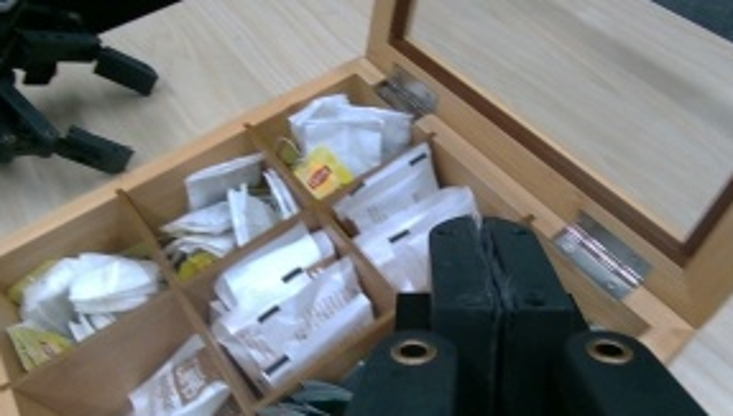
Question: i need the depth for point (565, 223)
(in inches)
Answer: approximately 9.3 in

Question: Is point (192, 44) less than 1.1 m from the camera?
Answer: yes

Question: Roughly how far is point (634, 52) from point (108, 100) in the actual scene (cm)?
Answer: approximately 38.2 cm

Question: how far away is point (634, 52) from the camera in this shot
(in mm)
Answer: approximately 262 mm

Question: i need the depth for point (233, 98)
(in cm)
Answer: approximately 43.9 cm

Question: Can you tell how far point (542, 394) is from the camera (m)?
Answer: approximately 0.079 m

